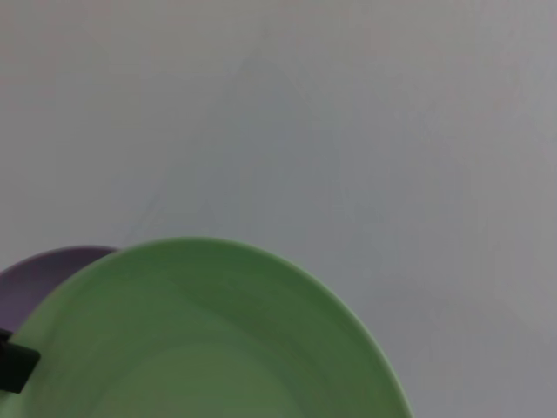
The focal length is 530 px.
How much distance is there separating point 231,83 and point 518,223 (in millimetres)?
368

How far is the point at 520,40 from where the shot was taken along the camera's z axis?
1.985 feet

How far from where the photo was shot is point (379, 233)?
548 mm

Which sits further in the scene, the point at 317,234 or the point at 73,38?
the point at 73,38

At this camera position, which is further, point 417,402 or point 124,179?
point 124,179

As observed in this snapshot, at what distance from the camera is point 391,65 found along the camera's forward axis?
627mm

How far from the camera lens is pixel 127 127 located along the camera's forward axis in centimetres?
64.9

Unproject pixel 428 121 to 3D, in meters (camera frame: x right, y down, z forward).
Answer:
(0.160, -0.099, 0.589)

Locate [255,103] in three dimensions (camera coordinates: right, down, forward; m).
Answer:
(-0.035, -0.130, 0.641)

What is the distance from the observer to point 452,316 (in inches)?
19.82

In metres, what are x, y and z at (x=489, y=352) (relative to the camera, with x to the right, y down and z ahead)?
(0.187, 0.130, 0.486)

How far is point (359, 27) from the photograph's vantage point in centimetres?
65.8

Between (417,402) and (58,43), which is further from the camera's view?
(58,43)

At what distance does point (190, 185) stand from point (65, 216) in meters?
0.147

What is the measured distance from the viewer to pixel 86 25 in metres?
0.708

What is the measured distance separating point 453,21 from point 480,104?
12.0 cm

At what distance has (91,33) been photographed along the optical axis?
70.2cm

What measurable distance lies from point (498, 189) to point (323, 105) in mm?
216

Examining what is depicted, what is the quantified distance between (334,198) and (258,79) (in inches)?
7.48

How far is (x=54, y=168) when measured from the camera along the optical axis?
635mm

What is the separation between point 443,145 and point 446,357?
0.732ft
